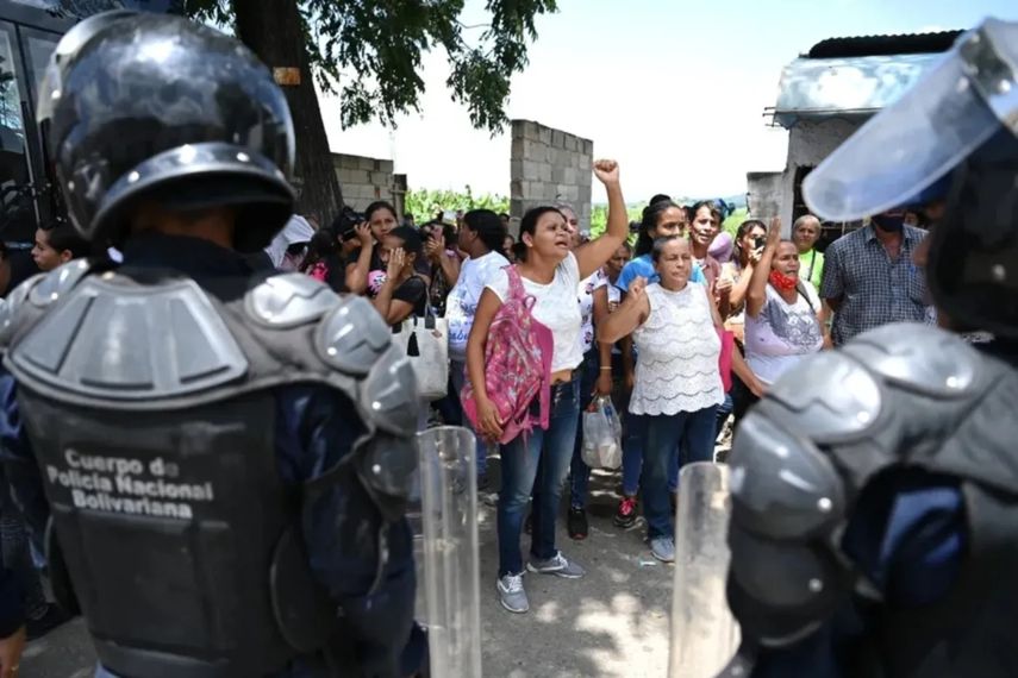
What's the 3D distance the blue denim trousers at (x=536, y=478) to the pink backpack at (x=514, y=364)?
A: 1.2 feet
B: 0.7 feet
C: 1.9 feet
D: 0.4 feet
C
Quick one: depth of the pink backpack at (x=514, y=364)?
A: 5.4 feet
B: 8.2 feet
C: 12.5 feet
C
